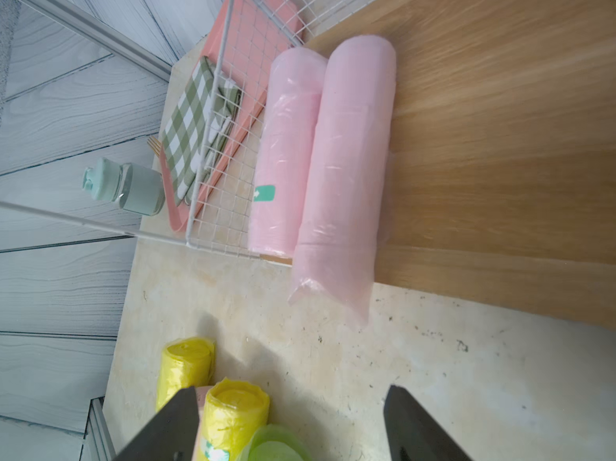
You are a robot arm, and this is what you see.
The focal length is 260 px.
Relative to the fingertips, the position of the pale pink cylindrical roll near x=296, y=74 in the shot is higher.
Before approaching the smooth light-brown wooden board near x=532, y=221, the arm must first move 105 mm to the right and 44 mm up.
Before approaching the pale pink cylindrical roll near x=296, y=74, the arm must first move 1 mm to the right and 103 mm up.
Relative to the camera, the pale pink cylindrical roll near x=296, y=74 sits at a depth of 171 mm.
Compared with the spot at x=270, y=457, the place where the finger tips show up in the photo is higher.
